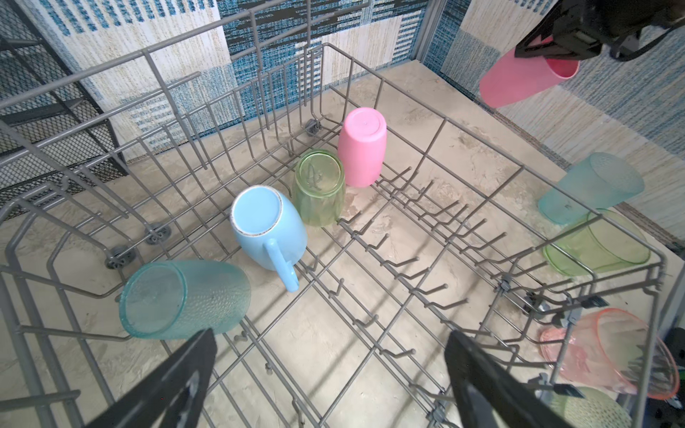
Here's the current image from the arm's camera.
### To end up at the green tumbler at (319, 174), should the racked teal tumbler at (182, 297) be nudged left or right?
right

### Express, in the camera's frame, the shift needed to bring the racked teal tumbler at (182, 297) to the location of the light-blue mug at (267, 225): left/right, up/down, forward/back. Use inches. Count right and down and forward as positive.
[2.3, -2.1, 2.0]

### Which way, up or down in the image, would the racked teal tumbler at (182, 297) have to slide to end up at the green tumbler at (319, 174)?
up

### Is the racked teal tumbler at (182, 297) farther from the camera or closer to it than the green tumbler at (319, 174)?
closer

